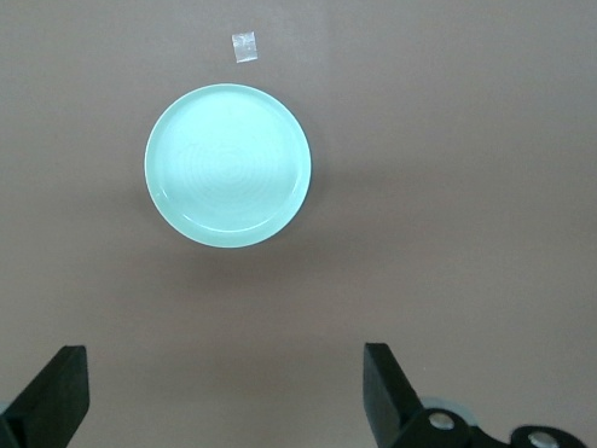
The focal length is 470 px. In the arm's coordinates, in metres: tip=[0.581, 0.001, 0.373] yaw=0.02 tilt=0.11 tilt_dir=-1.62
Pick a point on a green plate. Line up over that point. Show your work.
Green plate: pixel (229, 153)
Going straight down, the gripper lands at: (248, 166)
Offset right in the image ≈ -0.021 m
Offset up in the image ≈ 0.014 m
Image right, in the arm's axes = (cos(yaw), sin(yaw)) = (cos(0.02), sin(0.02)) = (1.000, 0.020)
Image up, in the arm's axes = (-sin(yaw), cos(yaw)) = (-0.020, 1.000)
Move = offset right * image right + offset up * image up = -0.021 * (1.000, 0.020) + 0.014 * (-0.020, 1.000) = (-0.021, 0.014) m
Goal = tip + move = (0.581, 0.001) + (-0.021, 0.014) = (0.560, 0.015) m
Length of the move = sqrt((-0.021)^2 + 0.014^2) = 0.025 m
Lined up before the move (within 0.02 m)? 0.025 >= 0.02, so no
